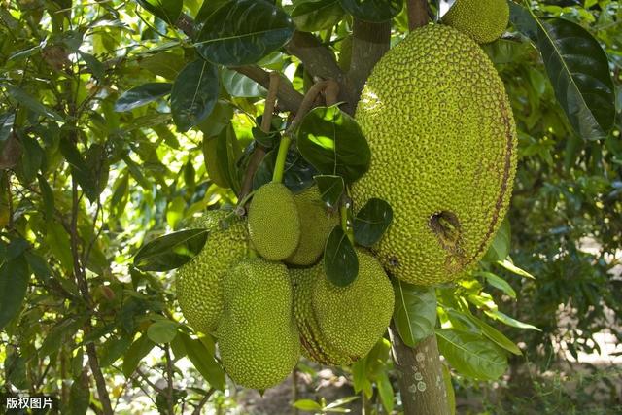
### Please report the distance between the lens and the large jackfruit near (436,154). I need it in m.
1.627 m.

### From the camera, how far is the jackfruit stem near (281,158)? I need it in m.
1.764 m.

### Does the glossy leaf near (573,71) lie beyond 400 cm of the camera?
Nope.

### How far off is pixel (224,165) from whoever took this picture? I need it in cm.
199.6 cm.

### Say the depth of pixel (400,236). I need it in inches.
66.2 in.

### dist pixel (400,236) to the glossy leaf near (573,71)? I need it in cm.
35.9 cm.

